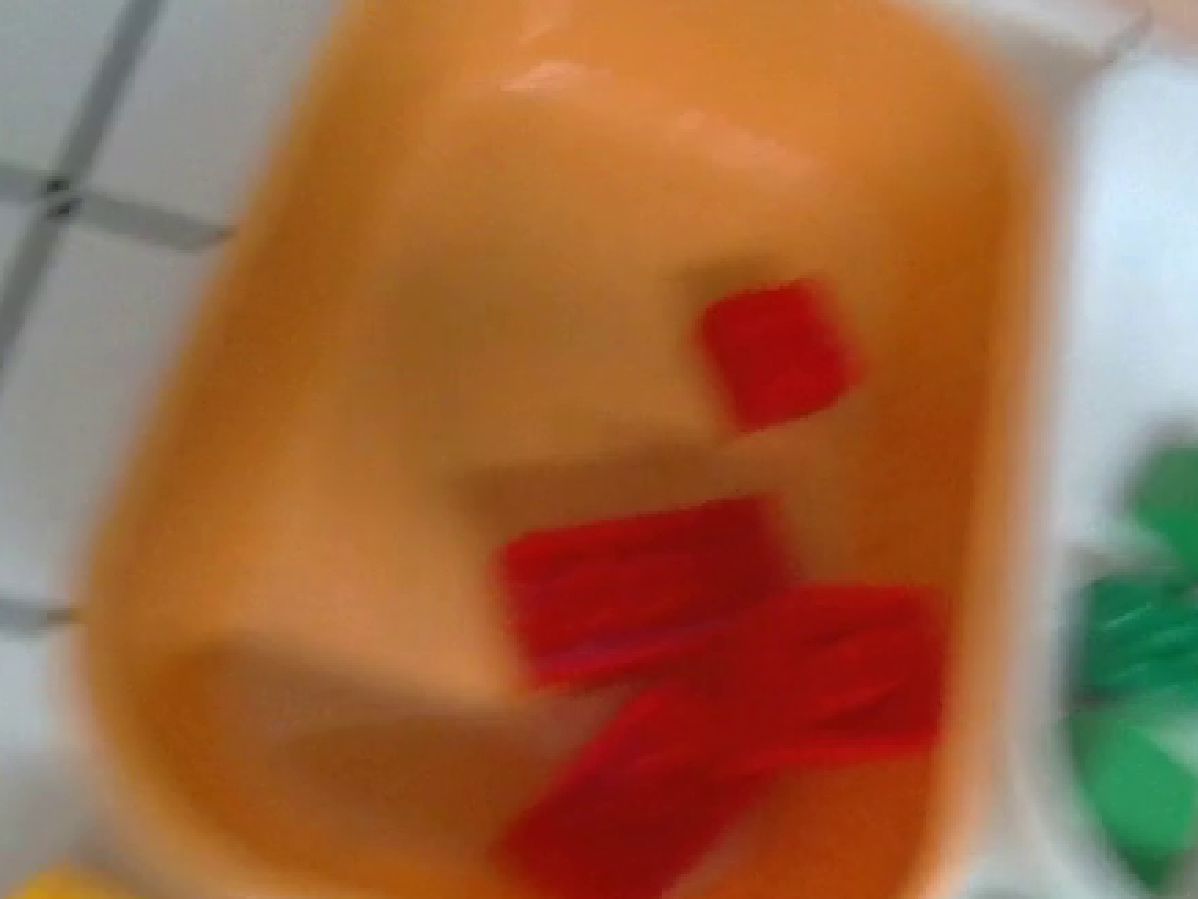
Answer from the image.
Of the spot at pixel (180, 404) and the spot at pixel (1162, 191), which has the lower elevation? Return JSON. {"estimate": "spot at pixel (1162, 191)"}
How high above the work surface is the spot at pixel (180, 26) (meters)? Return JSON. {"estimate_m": 0.000}
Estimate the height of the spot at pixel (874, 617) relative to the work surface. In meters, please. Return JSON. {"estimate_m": 0.063}
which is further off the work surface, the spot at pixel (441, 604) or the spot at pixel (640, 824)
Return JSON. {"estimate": "spot at pixel (640, 824)"}
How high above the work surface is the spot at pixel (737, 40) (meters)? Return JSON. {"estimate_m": 0.035}
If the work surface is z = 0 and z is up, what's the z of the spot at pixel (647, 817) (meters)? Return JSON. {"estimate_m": 0.025}
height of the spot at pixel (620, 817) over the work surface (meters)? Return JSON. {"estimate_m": 0.025}
